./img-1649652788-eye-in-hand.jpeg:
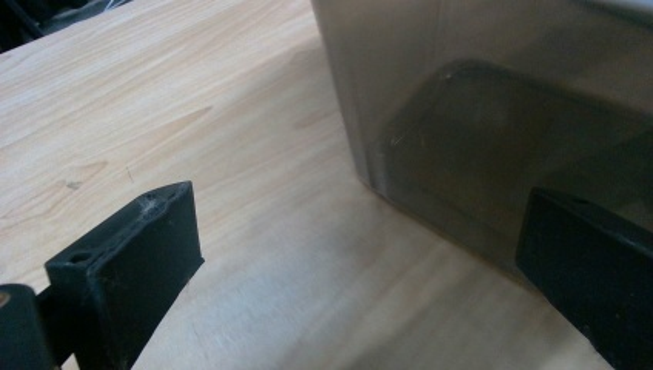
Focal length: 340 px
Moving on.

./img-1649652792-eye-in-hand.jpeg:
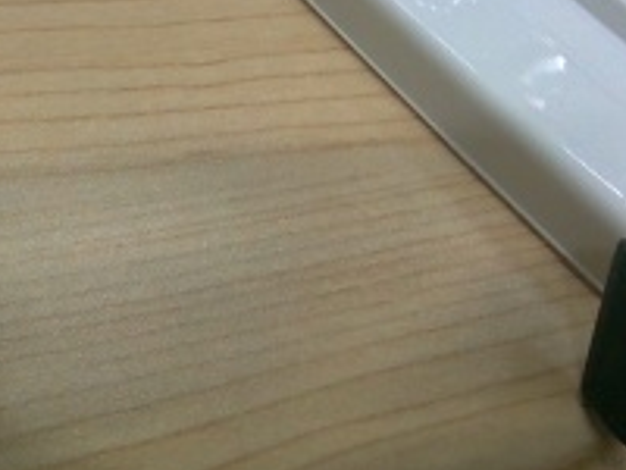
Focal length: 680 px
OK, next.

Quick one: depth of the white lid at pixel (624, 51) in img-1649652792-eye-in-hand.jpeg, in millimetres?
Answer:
Depth: 129mm.
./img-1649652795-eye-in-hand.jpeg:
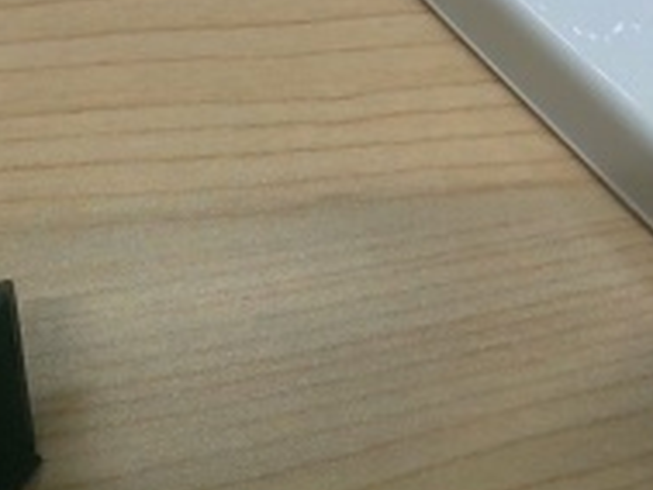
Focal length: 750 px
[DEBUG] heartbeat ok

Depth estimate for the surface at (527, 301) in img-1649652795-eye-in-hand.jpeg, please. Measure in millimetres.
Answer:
Estimated at 108mm.
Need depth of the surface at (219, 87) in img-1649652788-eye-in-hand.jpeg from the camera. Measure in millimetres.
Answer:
Roughly 235mm.
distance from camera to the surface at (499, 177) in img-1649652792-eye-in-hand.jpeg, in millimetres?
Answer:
That's 118mm.
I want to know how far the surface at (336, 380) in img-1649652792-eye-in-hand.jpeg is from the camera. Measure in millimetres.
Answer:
It's about 102mm away.
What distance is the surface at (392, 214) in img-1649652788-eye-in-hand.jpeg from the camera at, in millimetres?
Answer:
It's about 163mm away.
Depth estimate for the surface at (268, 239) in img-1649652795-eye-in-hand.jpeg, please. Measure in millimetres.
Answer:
About 112mm.
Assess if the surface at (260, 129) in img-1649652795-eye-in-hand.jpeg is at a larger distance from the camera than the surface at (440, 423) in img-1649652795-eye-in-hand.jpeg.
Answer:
yes
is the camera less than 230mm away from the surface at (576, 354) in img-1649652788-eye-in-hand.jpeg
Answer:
yes
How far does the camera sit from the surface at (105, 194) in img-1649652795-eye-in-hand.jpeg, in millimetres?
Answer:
Somewhere near 116mm.
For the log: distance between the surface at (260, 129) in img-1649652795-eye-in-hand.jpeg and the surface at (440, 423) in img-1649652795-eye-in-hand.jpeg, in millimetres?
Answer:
Just about 54mm.
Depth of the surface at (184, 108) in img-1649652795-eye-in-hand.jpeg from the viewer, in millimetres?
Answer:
I'd say 124mm.
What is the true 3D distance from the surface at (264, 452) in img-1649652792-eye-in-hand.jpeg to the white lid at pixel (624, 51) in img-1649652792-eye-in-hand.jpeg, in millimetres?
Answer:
Best guess: 93mm.
